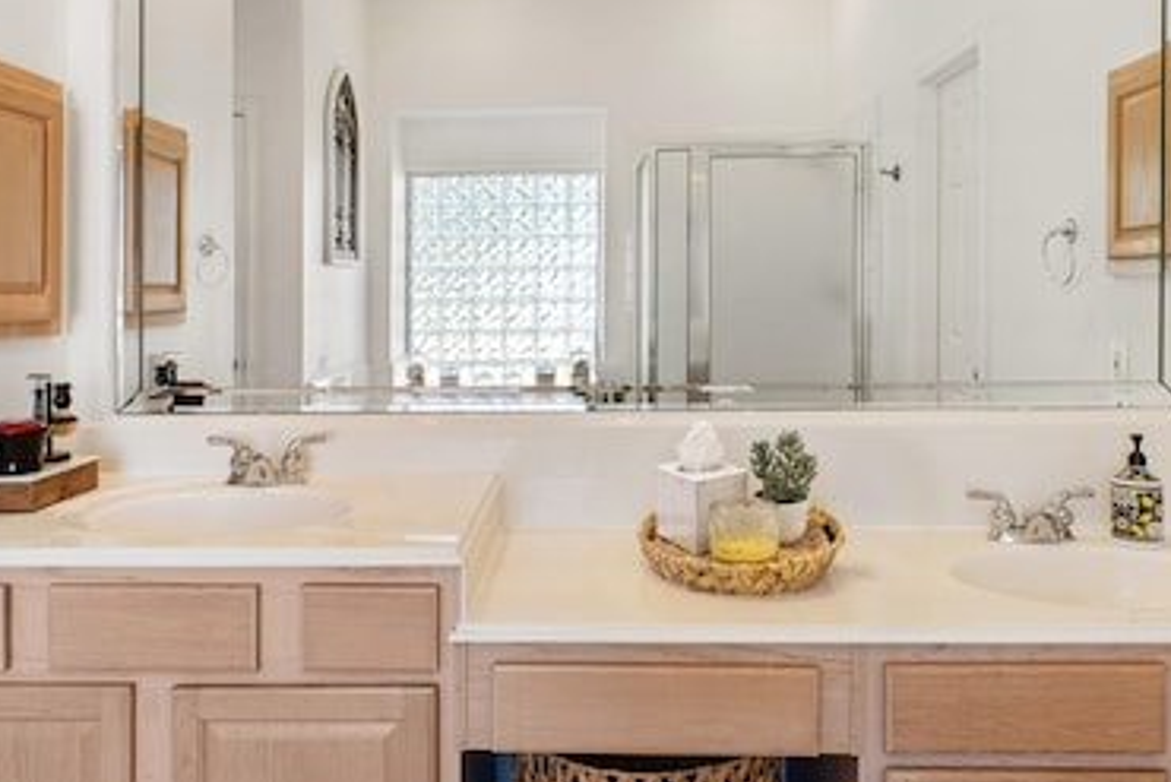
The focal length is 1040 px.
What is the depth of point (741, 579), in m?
1.517
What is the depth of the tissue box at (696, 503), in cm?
161.6
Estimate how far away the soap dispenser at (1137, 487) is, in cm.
177.6
